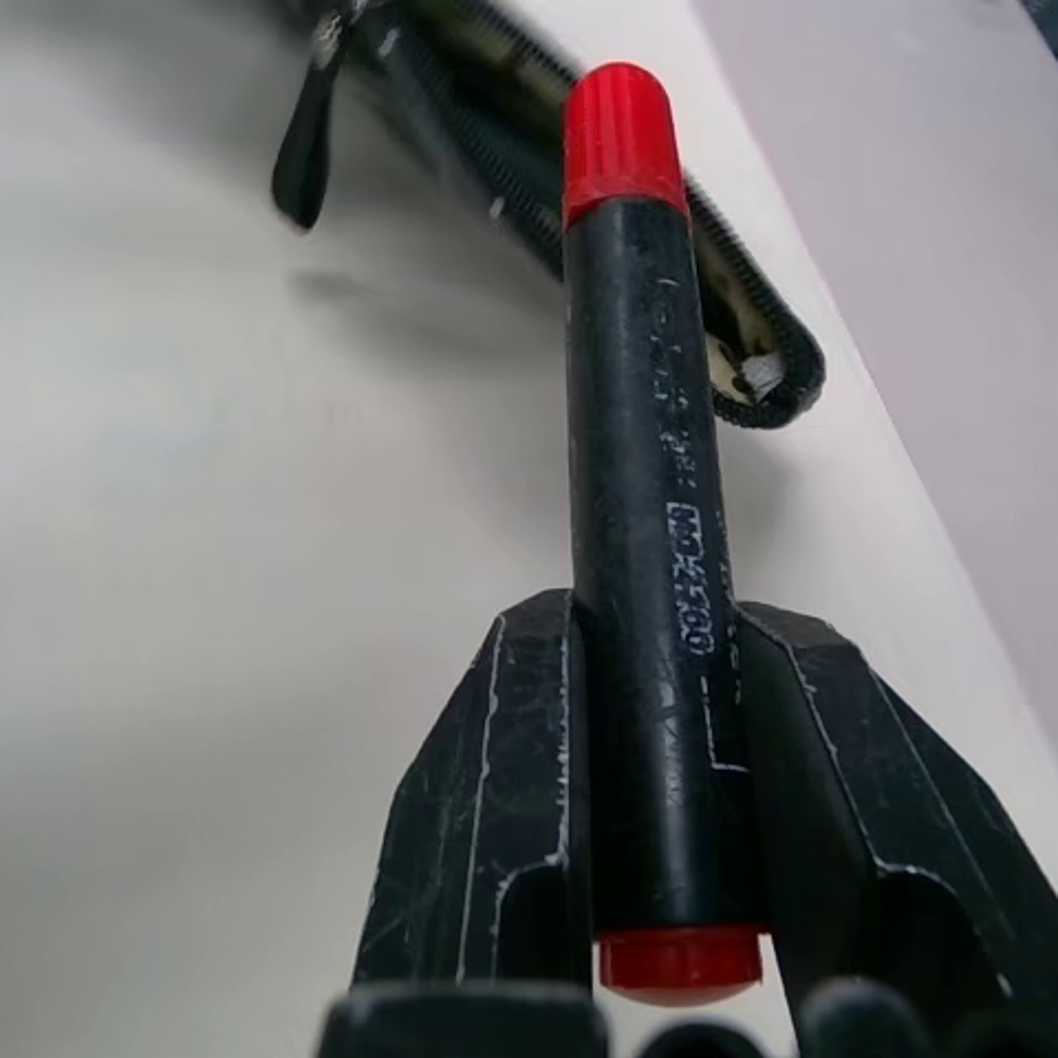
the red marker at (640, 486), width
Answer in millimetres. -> Around 17 mm.
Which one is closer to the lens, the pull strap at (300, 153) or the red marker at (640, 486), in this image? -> The red marker.
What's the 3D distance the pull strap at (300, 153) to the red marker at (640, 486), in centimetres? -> Around 16.5 cm.
